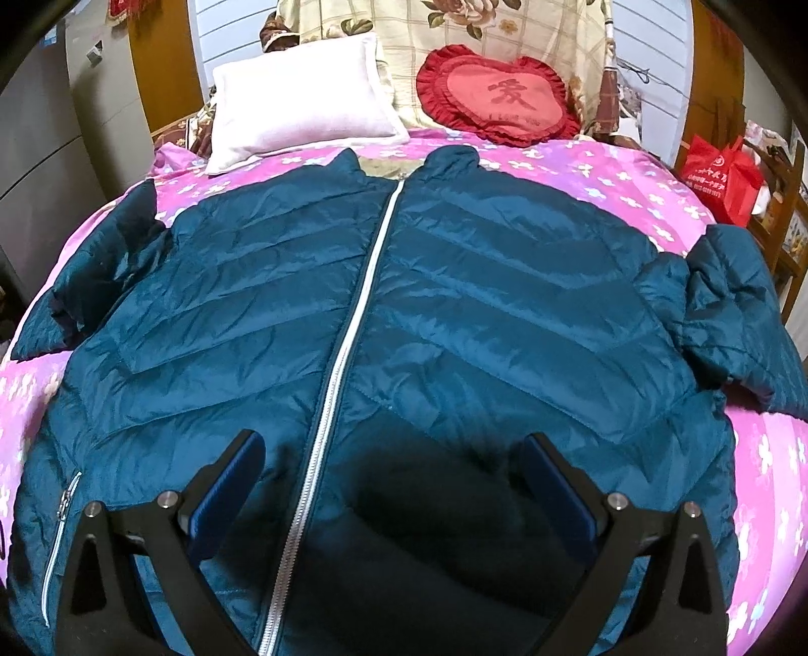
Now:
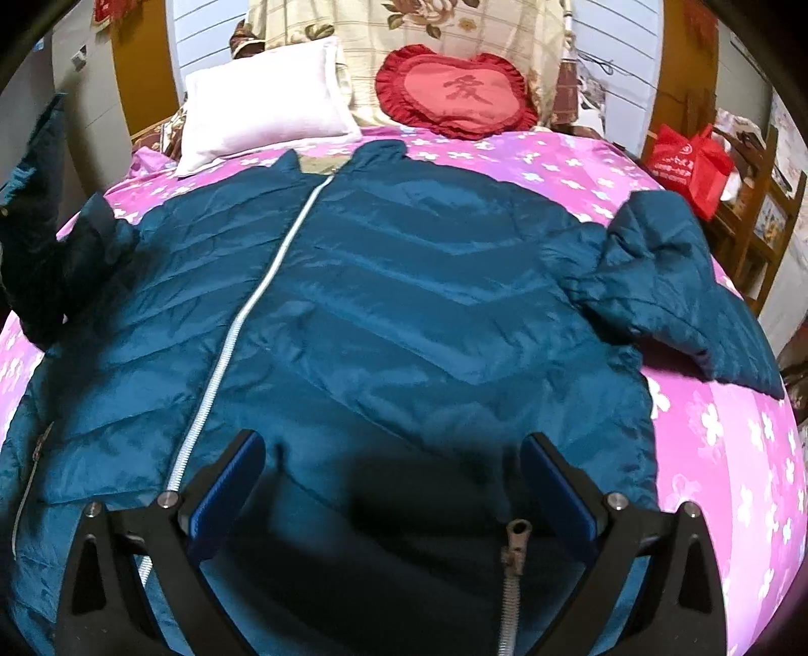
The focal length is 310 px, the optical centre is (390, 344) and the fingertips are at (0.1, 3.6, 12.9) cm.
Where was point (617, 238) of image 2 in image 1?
[702, 275]
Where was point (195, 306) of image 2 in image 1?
[271, 343]
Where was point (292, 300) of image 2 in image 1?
[410, 341]
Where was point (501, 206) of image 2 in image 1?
[592, 230]
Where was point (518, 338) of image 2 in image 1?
[647, 390]
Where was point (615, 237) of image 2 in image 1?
[700, 274]
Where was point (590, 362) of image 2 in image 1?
[698, 410]
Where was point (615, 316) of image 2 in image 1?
[715, 364]
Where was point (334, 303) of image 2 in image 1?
[461, 346]
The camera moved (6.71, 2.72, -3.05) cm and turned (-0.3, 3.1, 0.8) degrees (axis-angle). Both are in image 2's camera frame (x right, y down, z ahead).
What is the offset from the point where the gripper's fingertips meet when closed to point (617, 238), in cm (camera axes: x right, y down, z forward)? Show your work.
Same point in image 1: (702, 275)
Lens distortion: too large to triangulate
Depth by eye ≈ 20.8 cm
Right of the camera ≈ 20.2 cm
Down from the camera ≈ -9.4 cm
From the fingertips = (right, down, depth) − fingertips = (20.2, -9.4, 20.8) − (0.1, 3.6, 12.9) = (20.1, -13.0, 7.9) cm
If I closed now, would that point be between the fingertips? no
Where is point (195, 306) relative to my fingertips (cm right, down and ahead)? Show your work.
Same point in image 1: (271, 343)
Lens distortion: too large to triangulate
Depth by eye ≈ 20.4 cm
Right of the camera ≈ -15.0 cm
Down from the camera ≈ -3.0 cm
From the fingertips = (right, down, depth) − fingertips = (-15.0, -3.0, 20.4) − (0.1, 3.6, 12.9) = (-15.1, -6.6, 7.5) cm
If I closed now, would that point be between the fingertips? no
